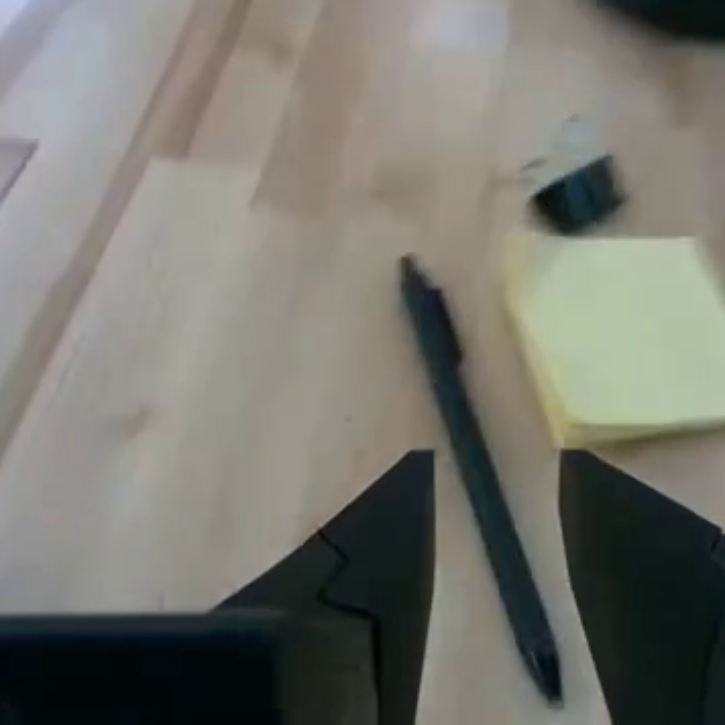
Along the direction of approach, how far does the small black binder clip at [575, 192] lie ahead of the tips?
around 16.6 cm
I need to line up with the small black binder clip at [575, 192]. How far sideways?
right 4.2 cm
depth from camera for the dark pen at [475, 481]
around 19.6 cm
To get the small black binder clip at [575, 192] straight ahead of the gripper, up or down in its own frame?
up
